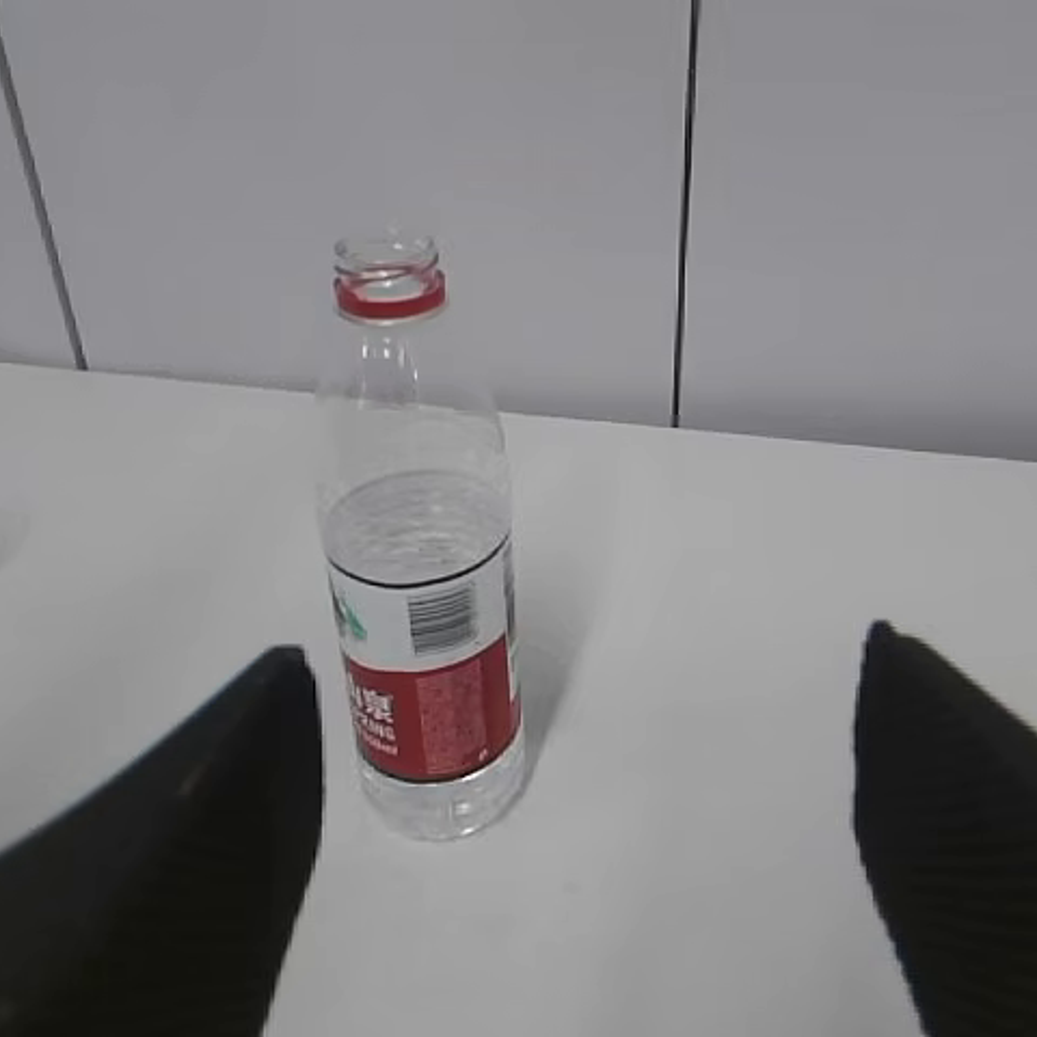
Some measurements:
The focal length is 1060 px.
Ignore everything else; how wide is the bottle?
2.3 inches
